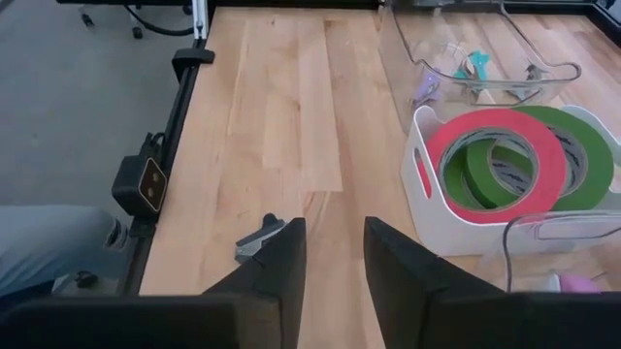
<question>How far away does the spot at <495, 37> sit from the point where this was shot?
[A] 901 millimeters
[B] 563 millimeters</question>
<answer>[B] 563 millimeters</answer>
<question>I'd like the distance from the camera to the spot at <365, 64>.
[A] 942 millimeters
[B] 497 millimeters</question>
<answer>[B] 497 millimeters</answer>
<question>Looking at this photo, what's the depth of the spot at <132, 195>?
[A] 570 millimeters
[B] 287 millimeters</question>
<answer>[B] 287 millimeters</answer>
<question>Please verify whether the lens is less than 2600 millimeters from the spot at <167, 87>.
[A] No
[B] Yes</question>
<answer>[B] Yes</answer>
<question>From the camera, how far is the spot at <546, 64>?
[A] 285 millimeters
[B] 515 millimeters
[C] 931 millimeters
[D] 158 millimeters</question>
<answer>[B] 515 millimeters</answer>
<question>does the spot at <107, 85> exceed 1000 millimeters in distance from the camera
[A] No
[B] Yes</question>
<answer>[B] Yes</answer>
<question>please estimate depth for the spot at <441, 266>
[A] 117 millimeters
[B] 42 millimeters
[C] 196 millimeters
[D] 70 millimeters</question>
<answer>[D] 70 millimeters</answer>
